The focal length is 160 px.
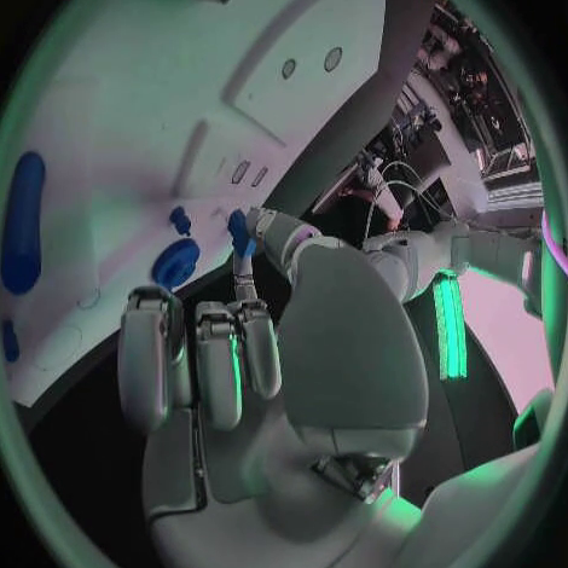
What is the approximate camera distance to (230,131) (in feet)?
0.320

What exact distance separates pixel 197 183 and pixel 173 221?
0.038 m

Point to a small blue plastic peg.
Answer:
(237, 230)

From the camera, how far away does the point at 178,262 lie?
159 mm

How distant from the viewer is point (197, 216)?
0.153 meters

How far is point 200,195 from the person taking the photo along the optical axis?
124 millimetres

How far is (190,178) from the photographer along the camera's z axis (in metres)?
0.101

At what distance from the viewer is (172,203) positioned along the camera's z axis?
0.109 meters

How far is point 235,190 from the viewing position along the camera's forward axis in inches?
6.32

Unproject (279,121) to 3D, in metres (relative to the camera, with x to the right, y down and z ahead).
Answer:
(-0.004, -0.123, 0.125)

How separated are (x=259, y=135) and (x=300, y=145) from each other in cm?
9.2

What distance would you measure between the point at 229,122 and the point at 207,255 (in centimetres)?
18.5

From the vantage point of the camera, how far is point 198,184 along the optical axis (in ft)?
0.368

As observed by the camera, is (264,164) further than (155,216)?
Yes

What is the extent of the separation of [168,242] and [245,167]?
0.100 metres

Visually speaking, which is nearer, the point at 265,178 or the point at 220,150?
the point at 220,150

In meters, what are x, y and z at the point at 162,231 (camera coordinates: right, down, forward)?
(-0.111, -0.039, 0.122)

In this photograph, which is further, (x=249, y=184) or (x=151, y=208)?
(x=249, y=184)
